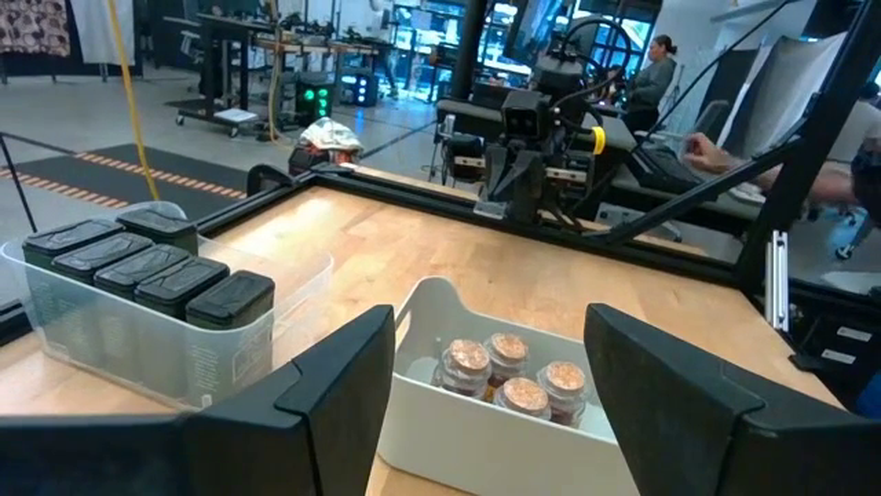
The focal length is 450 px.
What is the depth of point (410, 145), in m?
4.29
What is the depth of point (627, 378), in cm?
8.5
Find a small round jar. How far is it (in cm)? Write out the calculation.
Location: (521, 397)
Endpoints: (499, 388), (548, 403)
Size in the image = sqrt((548 - 499)^2 + (403 - 388)^2) = 51 px
True size: about 3.3 cm
Distance from the camera = focal length * true size / size in the image = 450 * 3.3 / 51 = 29.1 cm
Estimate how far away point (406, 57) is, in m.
4.82
